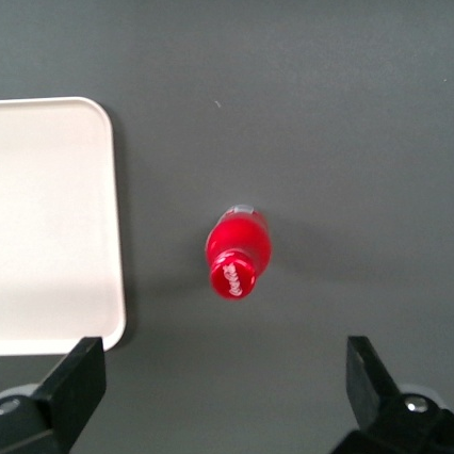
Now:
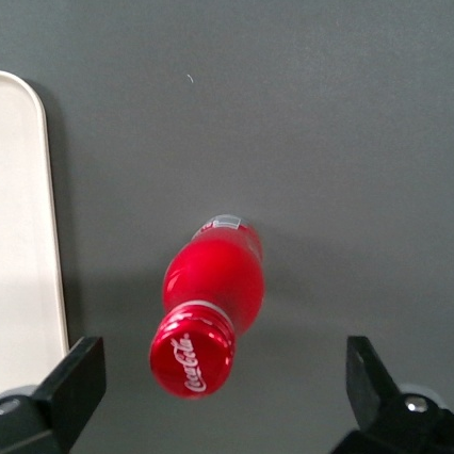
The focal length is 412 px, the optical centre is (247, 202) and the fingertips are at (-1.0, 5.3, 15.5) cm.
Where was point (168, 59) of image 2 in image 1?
[201, 90]
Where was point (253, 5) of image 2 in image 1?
[264, 52]
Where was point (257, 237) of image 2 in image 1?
[266, 221]
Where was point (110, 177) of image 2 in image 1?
[157, 176]
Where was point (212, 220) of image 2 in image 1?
[232, 208]
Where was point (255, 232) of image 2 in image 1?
[264, 217]
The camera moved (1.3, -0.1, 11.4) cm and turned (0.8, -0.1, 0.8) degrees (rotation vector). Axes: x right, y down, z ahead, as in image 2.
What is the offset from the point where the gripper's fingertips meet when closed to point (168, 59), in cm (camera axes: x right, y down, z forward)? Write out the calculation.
In image 1: (201, 90)
Lens distortion: small
Corrected for the turn = (201, 90) rotated by (-0.8, 0.1, -0.8) degrees = (200, 97)
Disparity in y = 97 - 59 = 38 px
Pixels from centre = 97 - 202 = -105 px
Depth = (focal length · move down - pixels from centre · move ahead) / disparity = (412 · (-0.1) - (-105) · 11.4) / 38 = (-41.2 - (-1197)) / 38 = 1155.8 / 38 = 30.4 cm
Right of the camera = (x - centre x) · depth / focal length = (168 - 247) · 30.4 / 412 = -5.8 cm
Down from the camera = (y - centre y) · depth / focal length = (59 - 202) · 30.4 / 412 = -10.6 cm
Offset = (right, down, depth) - fingertips = (-5.8, -10.6, 30.4) - (-1.0, 5.3, 15.5) = (-4.8, -15.9, 14.9) cm
Between the fingers? no
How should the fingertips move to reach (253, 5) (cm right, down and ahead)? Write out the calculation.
In image 1: (264, 52)
Lens distortion: small
Corrected for the turn = (264, 52) rotated by (-0.8, 0.1, -0.8) degrees = (263, 58)
Disparity in y = 58 - 5 = 53 px
Pixels from centre = 58 - 202 = -144 px
Depth = (focal length · move down - pixels from centre · move ahead) / disparity = (412 · (-0.1) - (-144) · 11.4) / 53 = (-41.2 - (-1641.6)) / 53 = 1600.4 / 53 = 30.2 cm
Right of the camera ≈ 0.4 cm
Down from the camera ≈ -14.6 cm
Offset = (right, down, depth) - fingertips = (0.4, -14.6, 30.2) - (-1.0, 5.3, 15.5) = (1.4, -19.9, 14.7) cm
Between the fingers? no
